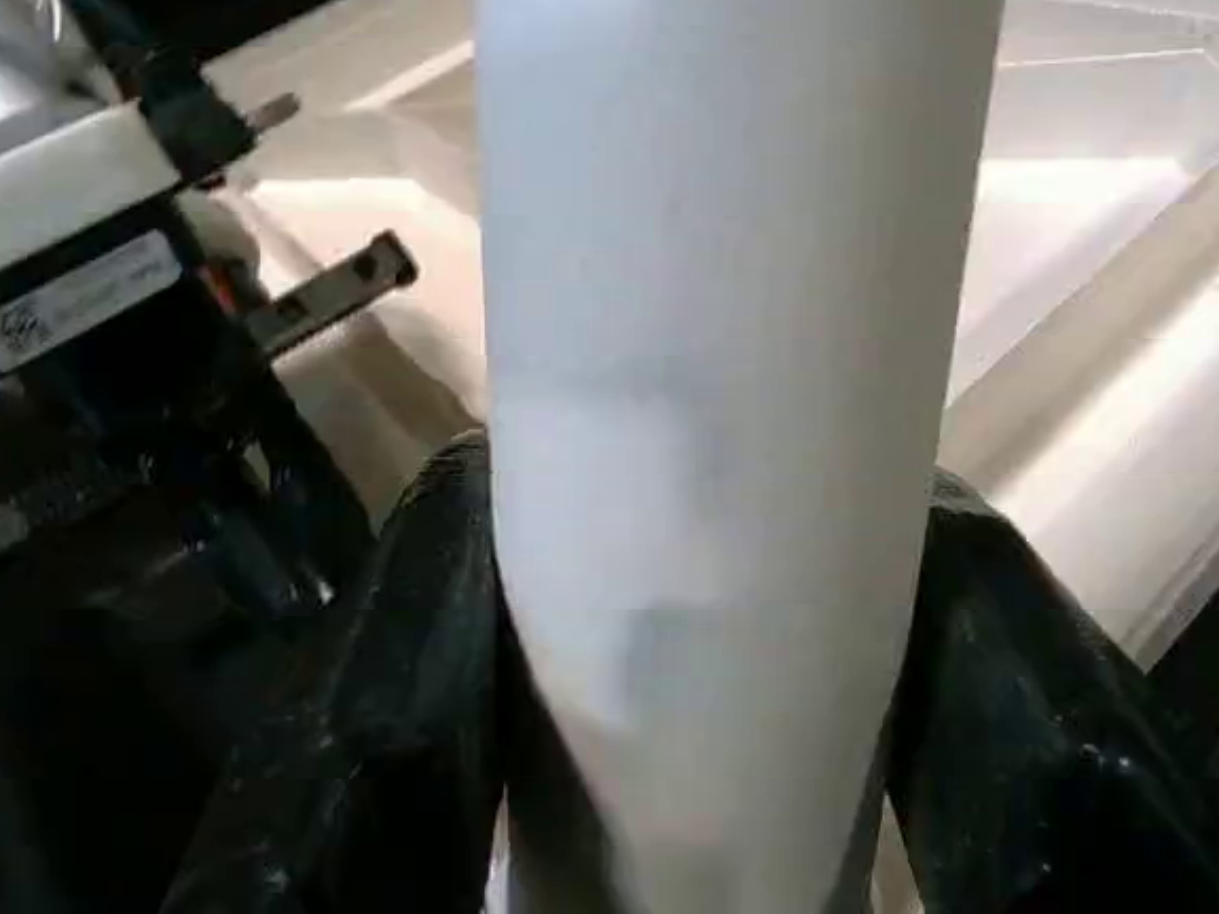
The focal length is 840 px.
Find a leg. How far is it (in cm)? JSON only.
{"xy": [739, 320], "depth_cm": 6.1}
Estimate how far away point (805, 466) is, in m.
0.065
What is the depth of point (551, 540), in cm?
7.2
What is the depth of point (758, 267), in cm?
6.0
